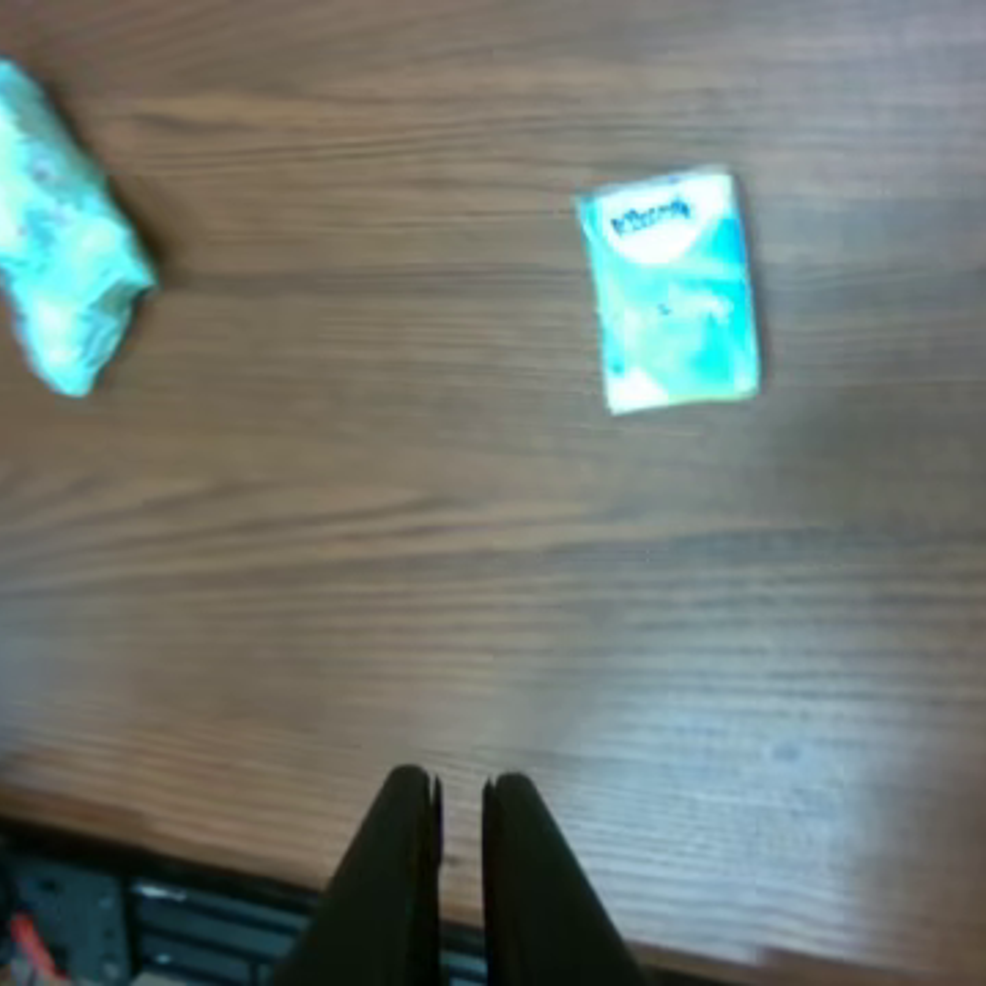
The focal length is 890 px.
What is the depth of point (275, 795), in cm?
43.0
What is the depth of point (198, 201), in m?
0.372
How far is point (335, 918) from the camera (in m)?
0.063
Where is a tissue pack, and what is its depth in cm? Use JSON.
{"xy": [672, 288], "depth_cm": 29.0}
